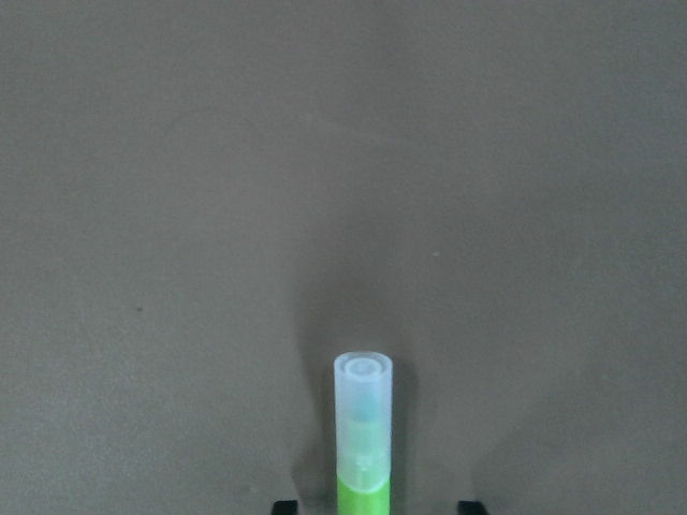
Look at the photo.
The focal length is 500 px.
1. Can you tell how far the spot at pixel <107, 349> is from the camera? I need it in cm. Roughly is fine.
Depth: 14 cm.
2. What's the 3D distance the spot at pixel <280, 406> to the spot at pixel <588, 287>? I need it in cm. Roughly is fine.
My estimate is 9 cm.
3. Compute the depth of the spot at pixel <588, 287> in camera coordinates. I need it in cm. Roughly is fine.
Approximately 13 cm.
